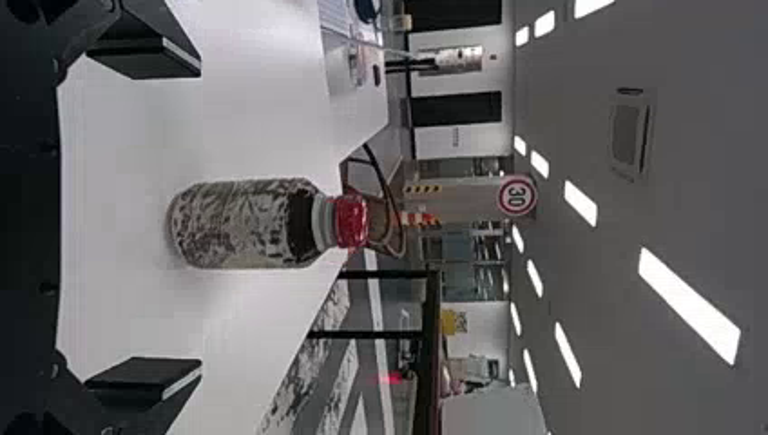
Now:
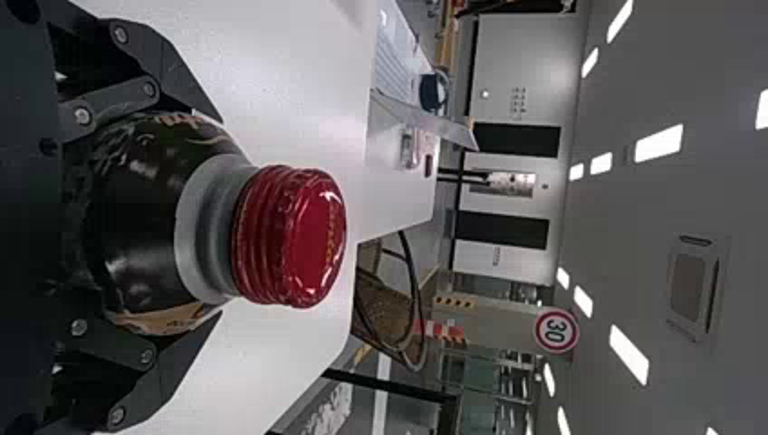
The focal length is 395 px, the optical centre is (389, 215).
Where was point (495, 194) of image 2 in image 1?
[445, 74]
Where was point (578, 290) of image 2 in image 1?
[534, 155]
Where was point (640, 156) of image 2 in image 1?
[579, 12]
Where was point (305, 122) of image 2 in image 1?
[292, 108]
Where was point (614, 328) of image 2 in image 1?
[568, 183]
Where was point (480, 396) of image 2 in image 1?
[461, 265]
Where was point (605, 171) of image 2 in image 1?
[549, 31]
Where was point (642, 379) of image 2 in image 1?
[592, 222]
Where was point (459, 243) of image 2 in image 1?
[417, 132]
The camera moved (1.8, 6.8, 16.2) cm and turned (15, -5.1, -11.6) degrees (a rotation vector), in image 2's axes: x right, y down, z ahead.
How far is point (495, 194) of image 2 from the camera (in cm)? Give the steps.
In image 1: (445, 74)
Lens distortion: small
Corrected for the turn = (445, 74) rotated by (-15, 5.1, 11.6) degrees = (494, 198)
Disparity in y = 198 - 194 = 4 px, too small to triangulate
Depth by eye: about 877.7 cm
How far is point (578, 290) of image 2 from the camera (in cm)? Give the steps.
In image 1: (534, 155)
Lens distortion: small
Corrected for the turn = (534, 155) rotated by (-15, 5.1, 11.6) degrees = (575, 294)
Disparity in y = 294 - 290 = 4 px, too small to triangulate
Depth by eye: about 679.4 cm
